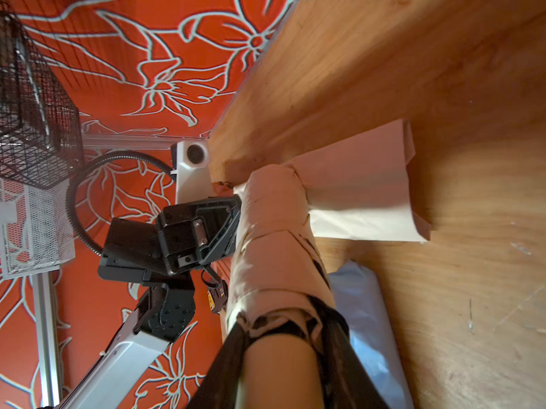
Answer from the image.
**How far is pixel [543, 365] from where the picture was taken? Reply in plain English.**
10.7 cm from the camera.

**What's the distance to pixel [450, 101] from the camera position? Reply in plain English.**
13.2 cm.

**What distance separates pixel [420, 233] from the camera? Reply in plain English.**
Close to 14.4 cm.

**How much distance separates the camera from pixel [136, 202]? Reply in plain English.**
I'd estimate 73.1 cm.

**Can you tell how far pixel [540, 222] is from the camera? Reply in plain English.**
The depth is 10.3 cm.

